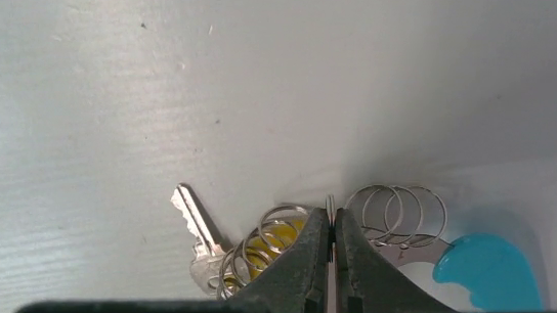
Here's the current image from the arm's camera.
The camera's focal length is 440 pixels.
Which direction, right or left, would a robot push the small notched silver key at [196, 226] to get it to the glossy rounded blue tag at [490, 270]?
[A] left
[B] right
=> B
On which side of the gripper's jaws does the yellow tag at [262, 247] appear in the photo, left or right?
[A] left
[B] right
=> A
